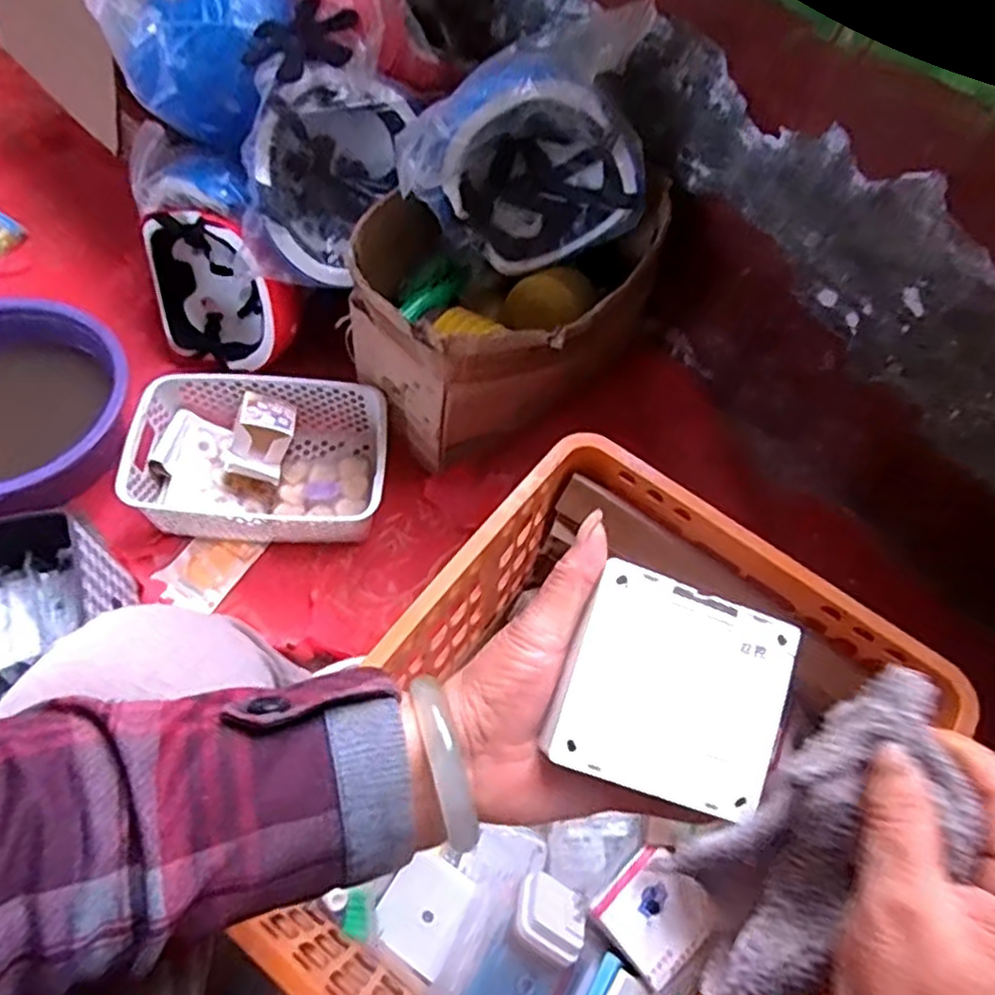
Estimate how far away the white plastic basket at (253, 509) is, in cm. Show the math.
Edges: (123, 445), (386, 468)
Real size ≈ 33.3 cm
Apparent size = √((386 − 123)² + (468 − 445)²) = 264 px
Focal length ≈ 710 px
Distance from the camera = focal length × real size / apparent size = 710 × 33.3 / 264 = 89.6 cm
